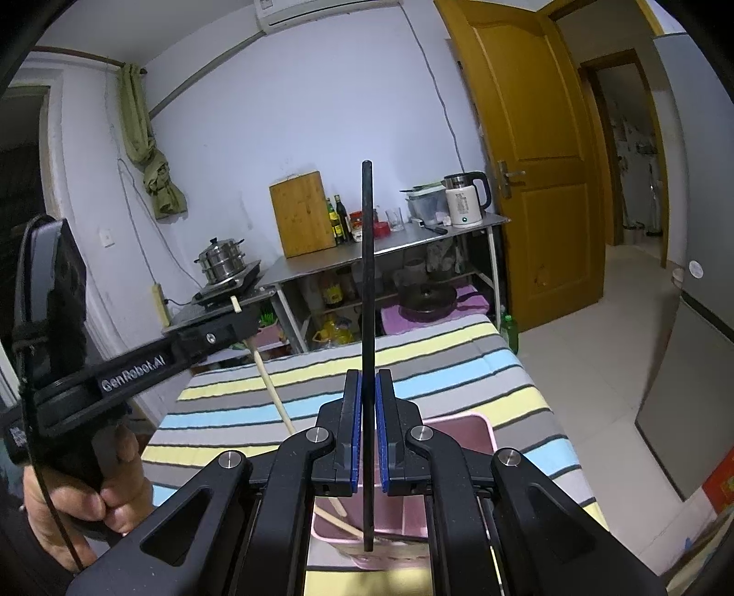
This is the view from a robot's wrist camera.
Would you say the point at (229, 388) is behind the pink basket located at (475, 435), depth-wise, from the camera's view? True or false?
true

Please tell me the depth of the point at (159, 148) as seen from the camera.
126.6 cm

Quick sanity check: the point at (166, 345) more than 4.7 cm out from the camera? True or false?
true

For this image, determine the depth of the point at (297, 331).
136.4 cm

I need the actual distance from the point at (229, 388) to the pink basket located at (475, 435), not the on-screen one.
56.6 cm

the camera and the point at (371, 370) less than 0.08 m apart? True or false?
false

